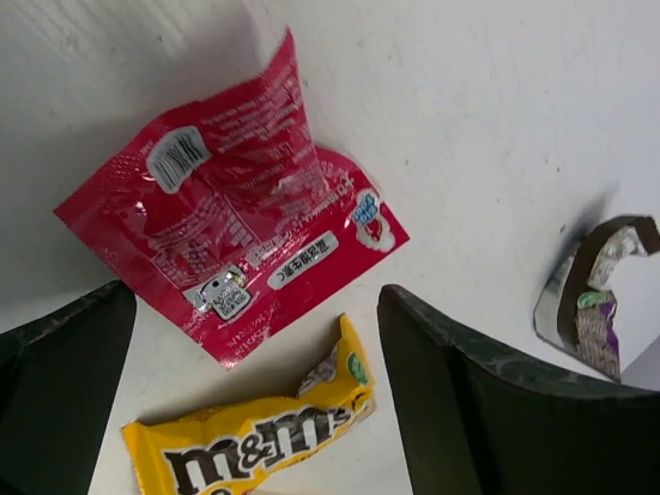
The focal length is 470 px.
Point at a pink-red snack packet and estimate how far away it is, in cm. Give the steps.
Pixel: (235, 223)
Edges: (131, 286), (324, 148)
Size in pixels = sqrt((324 - 131)**2 + (286 - 148)**2) = 237 px
Actual size ~ 7.9 cm
Distance from the camera = focal length * actual size / size in pixels = 470 * 7.9 / 237 = 15.7 cm
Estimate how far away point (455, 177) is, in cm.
21.2
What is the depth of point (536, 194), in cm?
25.4
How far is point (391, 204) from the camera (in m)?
0.199
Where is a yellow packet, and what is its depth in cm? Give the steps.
Pixel: (198, 463)
Edges: (141, 491), (370, 375)
Size in pixels = sqrt((370 - 141)**2 + (491 - 375)**2) = 257 px
Actual size ~ 11.2 cm
Distance from the camera = focal length * actual size / size in pixels = 470 * 11.2 / 257 = 20.5 cm
